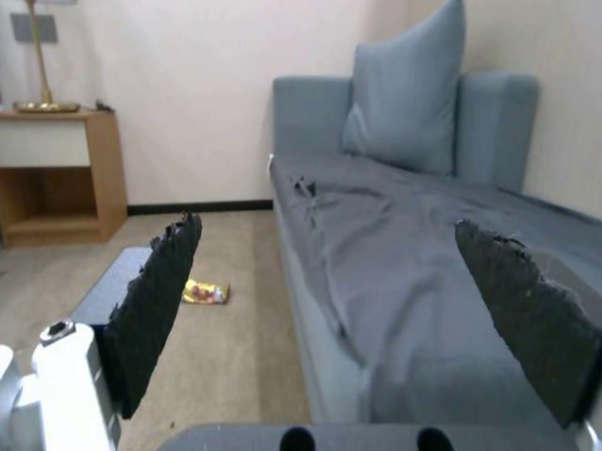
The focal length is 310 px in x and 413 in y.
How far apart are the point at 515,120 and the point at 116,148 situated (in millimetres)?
1768

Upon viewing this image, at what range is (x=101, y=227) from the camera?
1427 millimetres

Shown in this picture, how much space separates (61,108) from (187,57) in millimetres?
604

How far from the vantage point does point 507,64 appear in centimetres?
110.0

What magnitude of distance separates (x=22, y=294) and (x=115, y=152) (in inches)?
27.22

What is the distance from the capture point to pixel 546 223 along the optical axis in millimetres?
728

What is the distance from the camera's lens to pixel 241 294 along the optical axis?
1.127 m

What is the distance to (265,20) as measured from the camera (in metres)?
1.640

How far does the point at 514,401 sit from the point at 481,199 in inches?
23.20

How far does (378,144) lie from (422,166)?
22.7cm

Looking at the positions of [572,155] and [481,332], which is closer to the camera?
[481,332]

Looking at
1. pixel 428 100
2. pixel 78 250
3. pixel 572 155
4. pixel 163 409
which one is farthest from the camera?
pixel 78 250

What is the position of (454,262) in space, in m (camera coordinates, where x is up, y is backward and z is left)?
(-0.048, -0.540, -0.270)

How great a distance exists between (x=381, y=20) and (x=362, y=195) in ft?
3.936

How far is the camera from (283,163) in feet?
4.183

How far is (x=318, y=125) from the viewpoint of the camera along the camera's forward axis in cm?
164.1

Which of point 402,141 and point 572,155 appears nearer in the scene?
point 572,155

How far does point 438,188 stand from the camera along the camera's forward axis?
0.962 m

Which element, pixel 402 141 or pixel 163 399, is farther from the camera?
pixel 402 141

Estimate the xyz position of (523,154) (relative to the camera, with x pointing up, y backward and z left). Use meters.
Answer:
(0.180, -1.015, -0.739)

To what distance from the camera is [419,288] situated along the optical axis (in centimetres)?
46.7

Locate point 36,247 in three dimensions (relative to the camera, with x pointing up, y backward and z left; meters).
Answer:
(-0.070, -1.371, 1.198)

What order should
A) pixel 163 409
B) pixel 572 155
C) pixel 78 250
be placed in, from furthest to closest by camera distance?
pixel 78 250, pixel 572 155, pixel 163 409
